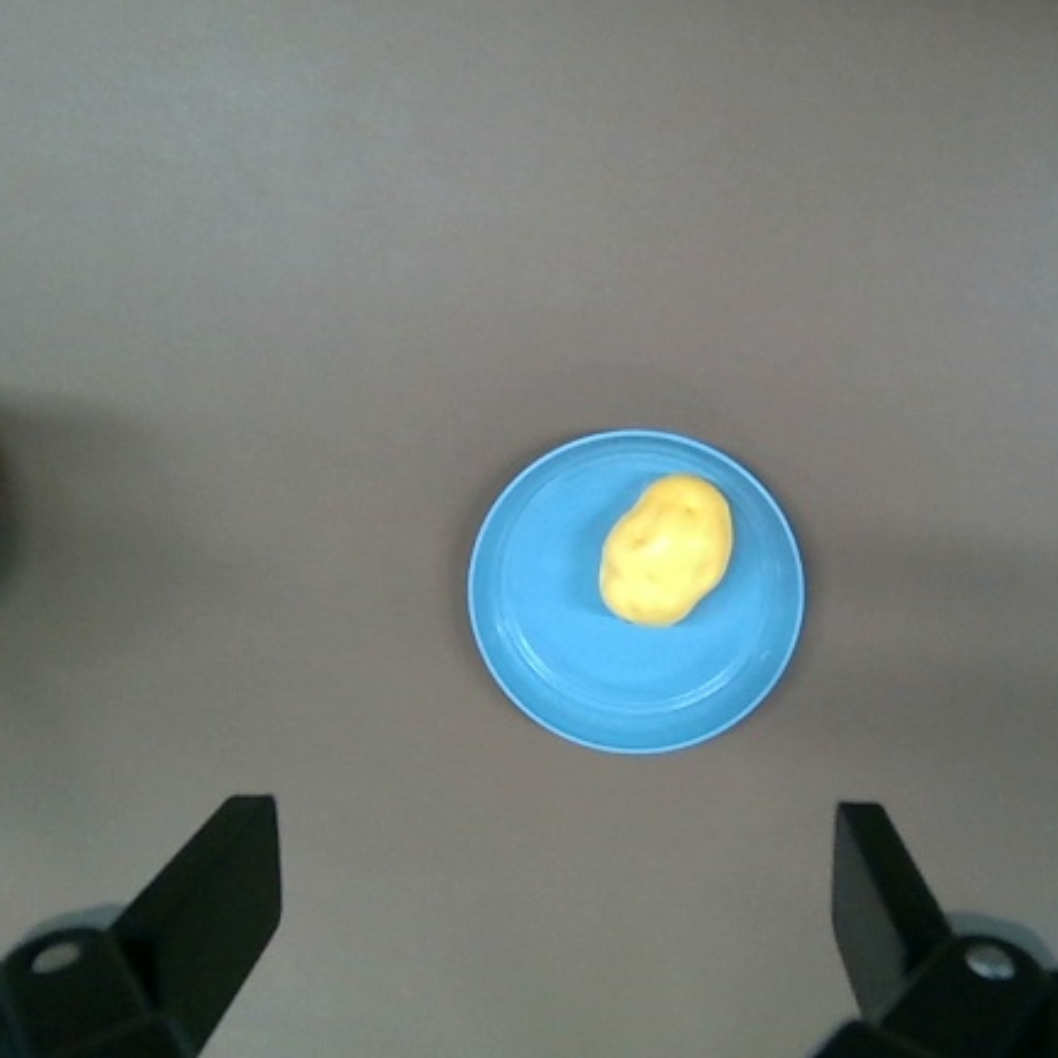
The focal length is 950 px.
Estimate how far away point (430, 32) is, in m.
0.530
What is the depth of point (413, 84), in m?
0.535
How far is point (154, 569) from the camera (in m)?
0.588
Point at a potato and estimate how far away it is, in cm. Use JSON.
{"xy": [666, 544], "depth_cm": 52.3}
